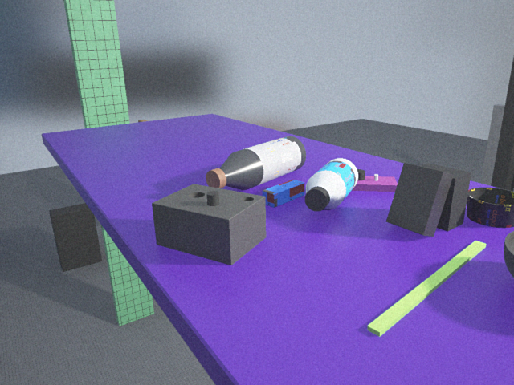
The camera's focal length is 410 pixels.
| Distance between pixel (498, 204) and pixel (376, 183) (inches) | 7.1 |
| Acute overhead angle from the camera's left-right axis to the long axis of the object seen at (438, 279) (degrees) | 43 |
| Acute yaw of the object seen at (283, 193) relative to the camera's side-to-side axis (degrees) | 46 |
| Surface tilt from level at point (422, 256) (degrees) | 0 |
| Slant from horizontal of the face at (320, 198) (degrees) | 90 |
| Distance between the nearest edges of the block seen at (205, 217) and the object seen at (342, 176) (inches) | 3.0 |
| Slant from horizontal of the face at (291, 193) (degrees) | 90 |
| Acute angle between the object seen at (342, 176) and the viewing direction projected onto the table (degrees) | 27 |
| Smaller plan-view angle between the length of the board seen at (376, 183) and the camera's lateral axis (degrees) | 9 |
